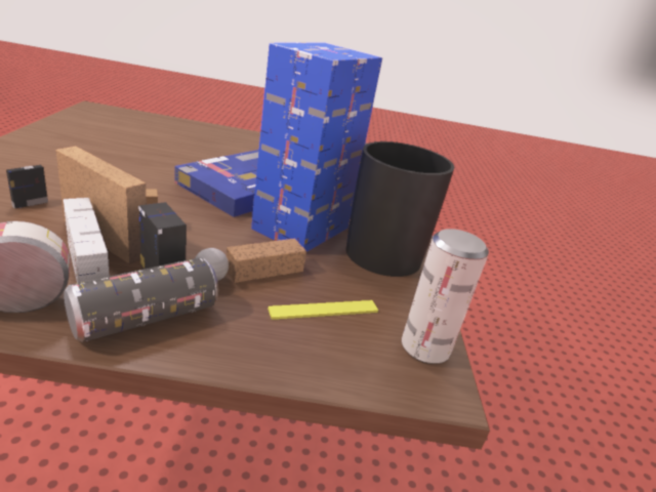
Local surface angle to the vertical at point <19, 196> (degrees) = 0
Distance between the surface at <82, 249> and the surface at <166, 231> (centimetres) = 7.9
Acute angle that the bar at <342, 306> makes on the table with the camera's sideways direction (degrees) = 18
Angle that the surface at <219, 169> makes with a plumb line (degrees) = 90
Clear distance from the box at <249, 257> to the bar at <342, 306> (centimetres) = 5.7
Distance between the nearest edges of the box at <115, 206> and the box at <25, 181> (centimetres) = 6.0
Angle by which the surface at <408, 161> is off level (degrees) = 90
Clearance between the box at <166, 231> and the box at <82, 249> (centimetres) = 4.2
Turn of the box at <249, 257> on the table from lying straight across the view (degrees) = 30
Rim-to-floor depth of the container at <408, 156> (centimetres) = 14.4
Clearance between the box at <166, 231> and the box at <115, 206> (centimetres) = 1.1
